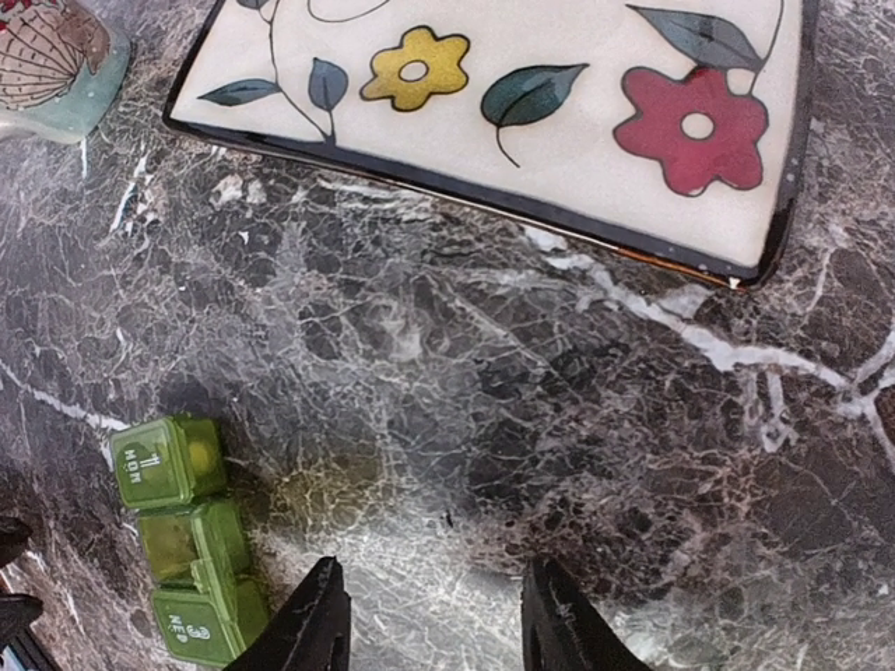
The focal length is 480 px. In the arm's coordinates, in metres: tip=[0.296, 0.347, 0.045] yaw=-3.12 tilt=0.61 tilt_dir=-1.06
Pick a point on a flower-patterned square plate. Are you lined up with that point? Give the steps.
Flower-patterned square plate: at (638, 129)
Where the gripper would land if lowered vertically: (473, 535)
Offset right in the image: about 0.047 m
Offset up in the image: about 0.104 m
Image right, in the arm's axes = (cos(yaw), sin(yaw)) = (cos(-3.12), sin(-3.12)) = (-1.000, -0.022)
Image up, in the arm's axes = (-sin(yaw), cos(yaw)) = (0.022, -1.000)
Move = offset right * image right + offset up * image up = 0.047 * (-1.000, -0.022) + 0.104 * (0.022, -1.000) = (-0.045, -0.105) m
New position = tip + move = (0.296, 0.347) + (-0.045, -0.105) = (0.251, 0.242) m
Distance to move = sqrt((-0.045)^2 + (-0.105)^2) = 0.114 m
Lined up (within 0.02 m)? 0.114 >= 0.02, so no
